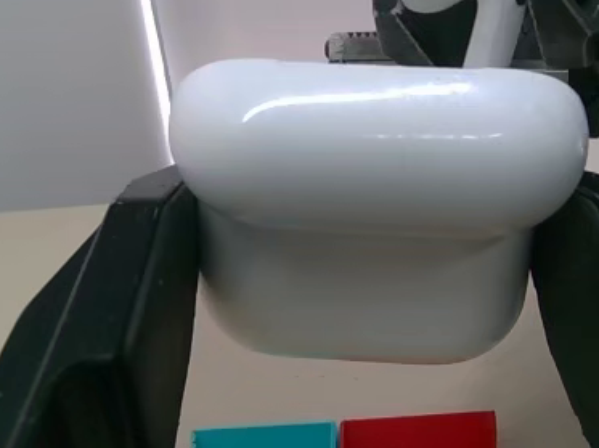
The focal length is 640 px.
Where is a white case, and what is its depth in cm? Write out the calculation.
Position in the image: (381, 203)
Endpoints: (200, 206), (544, 220)
Size in the image = √((544 − 200)² + (220 − 206)²) = 344 px
Real size ≈ 4.4 cm
Distance from the camera = focal length × real size / size in the image = 640 × 4.4 / 344 = 8.2 cm
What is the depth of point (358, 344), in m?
0.09
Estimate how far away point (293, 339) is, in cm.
9.5
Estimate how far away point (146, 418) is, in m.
0.07
